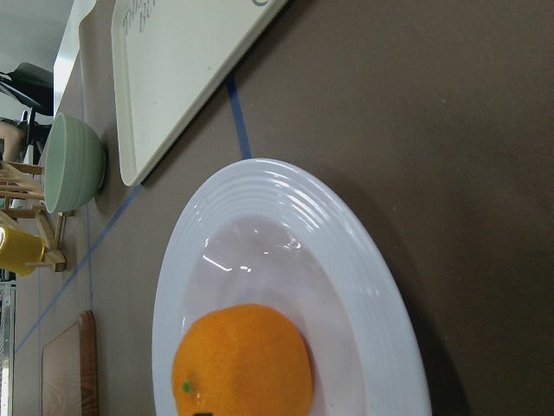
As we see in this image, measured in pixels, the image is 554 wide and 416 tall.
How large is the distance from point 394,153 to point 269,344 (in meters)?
0.107

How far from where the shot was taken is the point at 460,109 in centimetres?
15.9

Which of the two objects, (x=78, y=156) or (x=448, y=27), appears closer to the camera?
(x=448, y=27)

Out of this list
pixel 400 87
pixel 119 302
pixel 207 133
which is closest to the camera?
pixel 400 87

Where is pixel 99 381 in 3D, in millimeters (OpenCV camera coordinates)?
(-224, 221, 504)

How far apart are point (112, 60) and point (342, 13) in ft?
1.283

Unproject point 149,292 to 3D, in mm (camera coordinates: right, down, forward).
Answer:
(-127, 85, 397)

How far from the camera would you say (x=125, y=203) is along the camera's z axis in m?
0.470

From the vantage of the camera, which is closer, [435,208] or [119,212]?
[435,208]

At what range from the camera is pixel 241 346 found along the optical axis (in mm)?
185

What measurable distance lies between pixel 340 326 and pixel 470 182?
0.088m

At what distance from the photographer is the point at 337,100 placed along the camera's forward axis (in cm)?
21.3

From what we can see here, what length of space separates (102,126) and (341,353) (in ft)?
1.669

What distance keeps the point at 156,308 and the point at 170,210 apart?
109mm

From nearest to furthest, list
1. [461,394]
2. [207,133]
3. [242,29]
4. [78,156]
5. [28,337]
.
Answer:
[461,394]
[242,29]
[207,133]
[78,156]
[28,337]

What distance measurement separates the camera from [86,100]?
2.141 feet

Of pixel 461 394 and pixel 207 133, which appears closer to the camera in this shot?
pixel 461 394

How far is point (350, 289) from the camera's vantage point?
15.4 cm

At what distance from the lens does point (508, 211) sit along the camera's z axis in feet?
0.469

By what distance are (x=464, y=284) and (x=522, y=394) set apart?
0.040m

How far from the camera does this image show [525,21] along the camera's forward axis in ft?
0.469

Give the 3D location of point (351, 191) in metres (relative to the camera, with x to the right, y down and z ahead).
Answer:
(0.037, -0.008, 0.201)

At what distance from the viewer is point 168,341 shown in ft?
0.915
